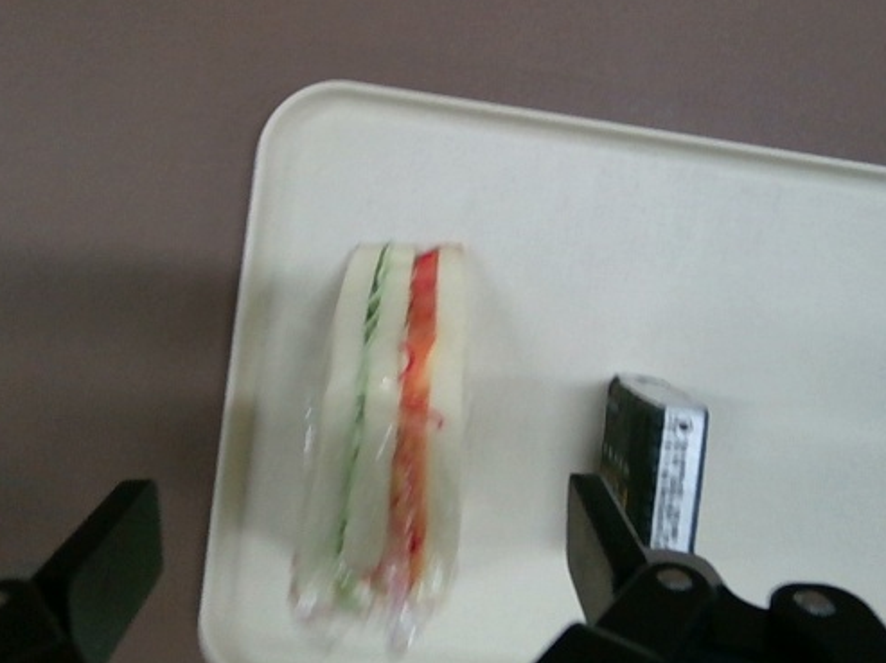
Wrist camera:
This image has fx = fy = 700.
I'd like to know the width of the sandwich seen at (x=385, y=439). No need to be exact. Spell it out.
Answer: Two inches.
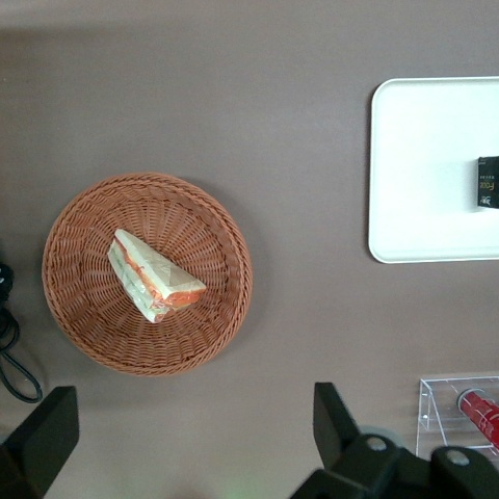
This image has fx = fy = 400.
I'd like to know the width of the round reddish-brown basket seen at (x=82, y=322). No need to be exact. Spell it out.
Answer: Eleven inches.
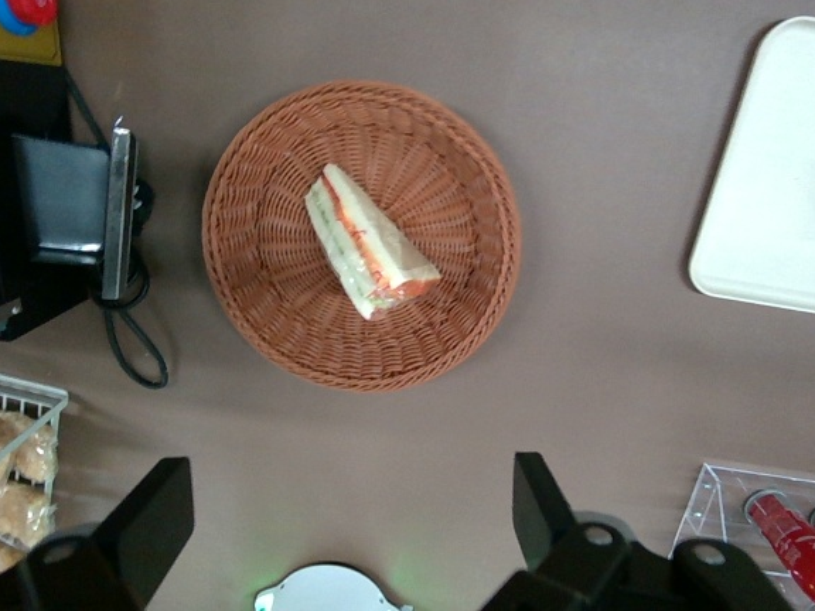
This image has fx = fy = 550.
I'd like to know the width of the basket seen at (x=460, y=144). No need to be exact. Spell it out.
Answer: Eleven inches.
